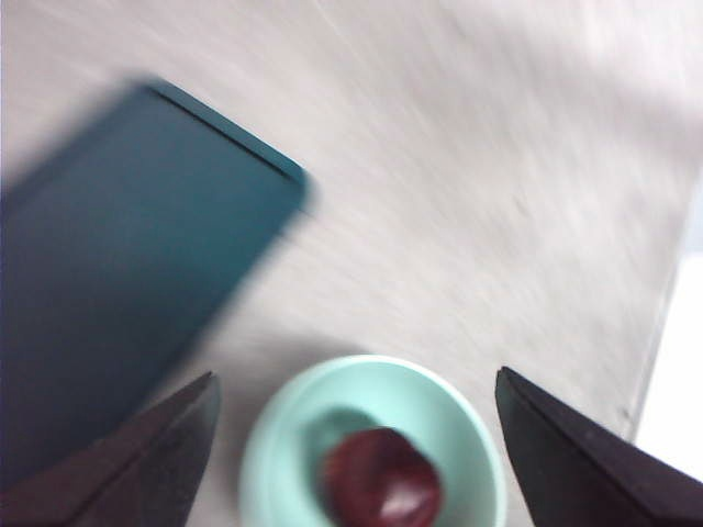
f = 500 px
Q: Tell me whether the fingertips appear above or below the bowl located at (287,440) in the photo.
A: above
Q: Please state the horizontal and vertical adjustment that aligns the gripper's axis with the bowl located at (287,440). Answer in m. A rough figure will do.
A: 0.04 meters left; 0.12 meters down
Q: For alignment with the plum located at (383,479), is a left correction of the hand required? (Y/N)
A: N
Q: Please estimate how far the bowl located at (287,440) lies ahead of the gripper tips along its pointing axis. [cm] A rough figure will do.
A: about 13 centimeters
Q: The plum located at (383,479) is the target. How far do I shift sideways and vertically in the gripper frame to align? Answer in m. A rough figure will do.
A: 0.01 meters right; 0.11 meters down
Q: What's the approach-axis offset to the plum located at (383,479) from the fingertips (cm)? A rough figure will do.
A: about 8 centimeters
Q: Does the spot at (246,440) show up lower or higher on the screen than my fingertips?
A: lower
